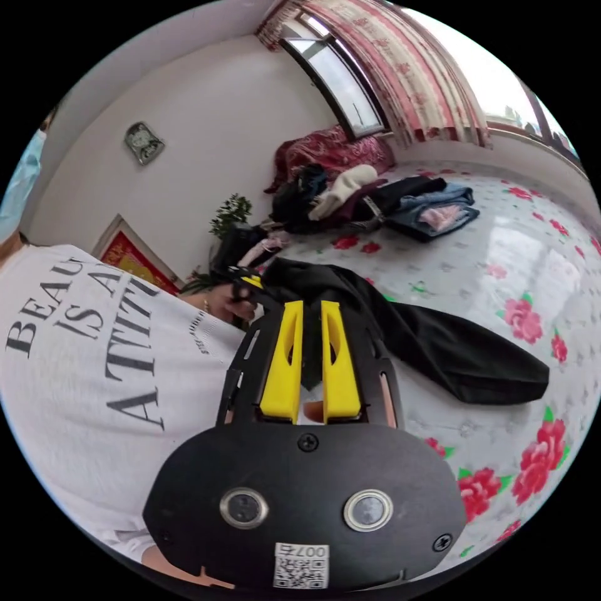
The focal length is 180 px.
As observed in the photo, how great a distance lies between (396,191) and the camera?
516 mm

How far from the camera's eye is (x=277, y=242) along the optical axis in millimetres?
1070

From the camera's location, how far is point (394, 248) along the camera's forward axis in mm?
620

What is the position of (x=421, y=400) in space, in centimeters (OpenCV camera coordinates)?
(25.4, 19.8, 28.5)

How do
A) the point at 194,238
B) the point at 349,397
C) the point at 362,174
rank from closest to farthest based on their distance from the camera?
the point at 349,397 < the point at 362,174 < the point at 194,238

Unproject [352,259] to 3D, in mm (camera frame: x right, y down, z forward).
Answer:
(221, -196, 707)

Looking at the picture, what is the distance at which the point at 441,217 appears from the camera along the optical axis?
418mm

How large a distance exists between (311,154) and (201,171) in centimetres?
108.3

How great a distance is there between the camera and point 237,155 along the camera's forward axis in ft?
4.406

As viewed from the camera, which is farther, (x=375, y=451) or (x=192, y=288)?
(x=192, y=288)

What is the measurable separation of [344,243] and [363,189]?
295 millimetres

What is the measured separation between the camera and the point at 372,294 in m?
0.481

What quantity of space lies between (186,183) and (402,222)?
6.299 feet

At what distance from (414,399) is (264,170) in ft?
6.926

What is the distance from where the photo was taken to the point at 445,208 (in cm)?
43.4

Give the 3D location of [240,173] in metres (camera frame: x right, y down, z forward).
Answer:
(-0.606, -1.348, 1.445)

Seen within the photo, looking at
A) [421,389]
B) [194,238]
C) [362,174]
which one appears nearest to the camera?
[421,389]

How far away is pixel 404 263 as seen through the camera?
54.8 centimetres

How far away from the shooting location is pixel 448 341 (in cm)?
31.1

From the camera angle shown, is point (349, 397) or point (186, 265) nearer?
point (349, 397)

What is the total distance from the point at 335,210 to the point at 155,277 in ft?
6.796

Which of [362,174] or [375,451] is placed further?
[362,174]

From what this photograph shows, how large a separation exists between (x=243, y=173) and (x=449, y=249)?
187.9 cm
